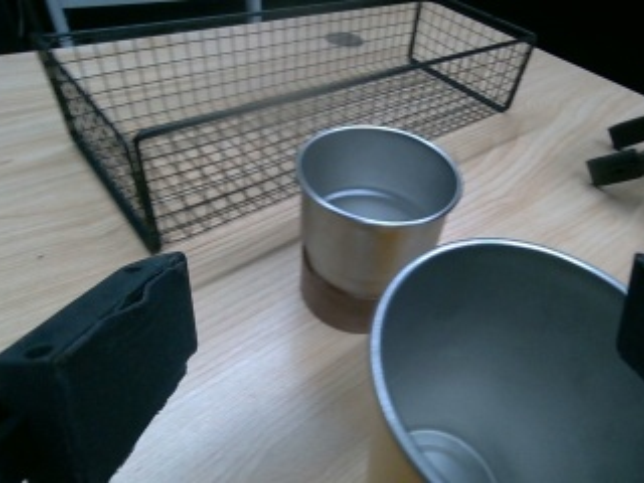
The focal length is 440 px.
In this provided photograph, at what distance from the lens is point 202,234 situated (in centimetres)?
28.1

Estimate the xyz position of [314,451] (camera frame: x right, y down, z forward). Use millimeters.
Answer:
(-3, 93, 192)

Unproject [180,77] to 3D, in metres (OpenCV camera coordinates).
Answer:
(-0.135, -0.158, 0.431)

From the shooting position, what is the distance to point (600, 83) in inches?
20.60

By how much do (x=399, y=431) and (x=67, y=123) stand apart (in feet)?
1.09

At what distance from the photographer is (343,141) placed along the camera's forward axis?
22.9 centimetres

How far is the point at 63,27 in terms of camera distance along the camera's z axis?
1537 mm

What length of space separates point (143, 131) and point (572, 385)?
8.28 inches

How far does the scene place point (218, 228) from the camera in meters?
0.29

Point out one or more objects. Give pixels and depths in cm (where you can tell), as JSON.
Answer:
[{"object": "basket", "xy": [268, 91]}, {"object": "small grey disc", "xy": [343, 37], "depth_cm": 55.1}]

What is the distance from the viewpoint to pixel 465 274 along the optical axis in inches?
5.48

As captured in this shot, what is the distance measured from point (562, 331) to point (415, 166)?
4.74 inches

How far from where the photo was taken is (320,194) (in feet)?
0.79

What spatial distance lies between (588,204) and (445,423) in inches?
9.66

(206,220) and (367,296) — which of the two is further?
(206,220)

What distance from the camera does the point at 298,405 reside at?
0.21 meters

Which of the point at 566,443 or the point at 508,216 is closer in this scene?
the point at 566,443

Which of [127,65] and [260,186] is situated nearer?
[260,186]
